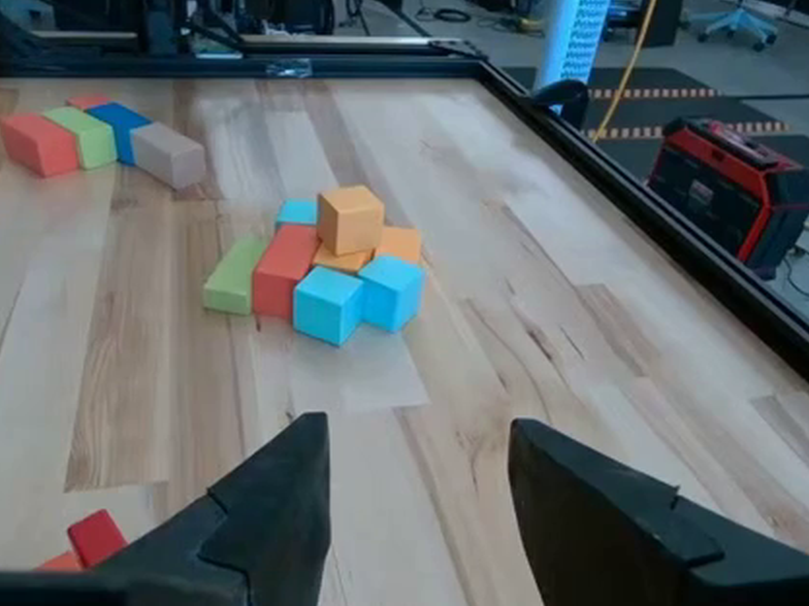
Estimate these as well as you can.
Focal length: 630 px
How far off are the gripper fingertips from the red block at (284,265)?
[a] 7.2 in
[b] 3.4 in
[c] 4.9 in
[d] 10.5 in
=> [d] 10.5 in
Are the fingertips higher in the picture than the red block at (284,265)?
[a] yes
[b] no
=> [b] no
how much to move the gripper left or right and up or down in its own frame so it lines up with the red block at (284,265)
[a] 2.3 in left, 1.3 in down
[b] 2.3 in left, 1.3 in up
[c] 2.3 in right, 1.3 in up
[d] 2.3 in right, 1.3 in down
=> [a] 2.3 in left, 1.3 in down
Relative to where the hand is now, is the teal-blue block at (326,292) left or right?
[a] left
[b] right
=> [a] left
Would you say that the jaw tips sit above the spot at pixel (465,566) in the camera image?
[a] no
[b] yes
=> [b] yes
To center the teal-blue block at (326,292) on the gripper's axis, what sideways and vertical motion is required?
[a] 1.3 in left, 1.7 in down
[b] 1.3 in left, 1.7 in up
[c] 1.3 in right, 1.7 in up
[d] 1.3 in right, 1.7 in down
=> [a] 1.3 in left, 1.7 in down
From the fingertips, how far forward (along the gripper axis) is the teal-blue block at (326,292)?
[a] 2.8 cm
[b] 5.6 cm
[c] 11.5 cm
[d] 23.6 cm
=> [d] 23.6 cm
